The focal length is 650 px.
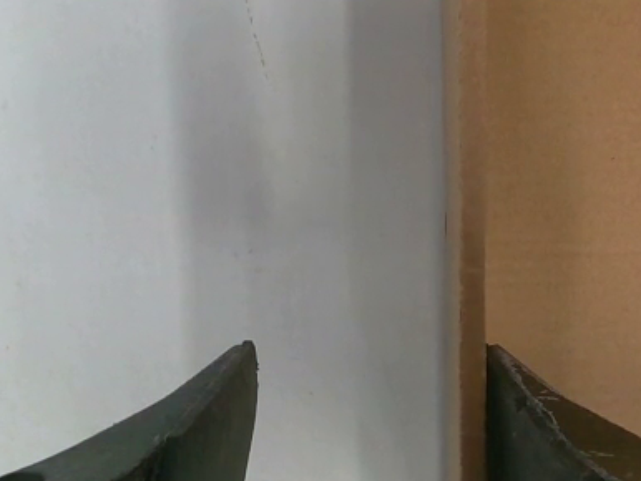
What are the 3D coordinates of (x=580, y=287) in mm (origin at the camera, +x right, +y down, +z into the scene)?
(71, 13, 170)

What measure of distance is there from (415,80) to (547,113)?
36mm

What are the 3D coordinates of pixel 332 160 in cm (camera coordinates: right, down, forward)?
(0.4, -2.2, 17.9)

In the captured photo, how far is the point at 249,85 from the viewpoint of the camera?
0.18 meters

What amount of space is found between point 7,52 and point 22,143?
25 mm

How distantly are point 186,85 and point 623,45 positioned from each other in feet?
0.39

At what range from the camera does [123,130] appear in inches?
7.28

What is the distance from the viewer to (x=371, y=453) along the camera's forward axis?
18.1cm

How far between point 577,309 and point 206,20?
5.03 inches

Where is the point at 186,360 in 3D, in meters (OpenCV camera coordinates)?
(-0.038, 0.034, 0.186)

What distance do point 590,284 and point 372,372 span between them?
65 mm

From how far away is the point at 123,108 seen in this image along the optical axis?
0.606 ft

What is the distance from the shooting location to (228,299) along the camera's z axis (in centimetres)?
18.4

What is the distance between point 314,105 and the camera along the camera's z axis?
0.586 feet

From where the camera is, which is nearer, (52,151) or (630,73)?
(630,73)

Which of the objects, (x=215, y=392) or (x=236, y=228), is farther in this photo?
(x=236, y=228)

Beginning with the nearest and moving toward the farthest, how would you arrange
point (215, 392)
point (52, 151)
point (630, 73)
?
point (215, 392) < point (630, 73) < point (52, 151)

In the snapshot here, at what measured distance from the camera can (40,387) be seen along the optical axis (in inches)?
7.54

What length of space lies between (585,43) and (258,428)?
139 mm

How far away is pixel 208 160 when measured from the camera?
0.18m

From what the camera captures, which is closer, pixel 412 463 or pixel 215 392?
pixel 215 392

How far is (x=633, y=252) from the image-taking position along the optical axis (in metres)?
0.17

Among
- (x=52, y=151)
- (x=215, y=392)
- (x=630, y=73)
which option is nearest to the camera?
(x=215, y=392)
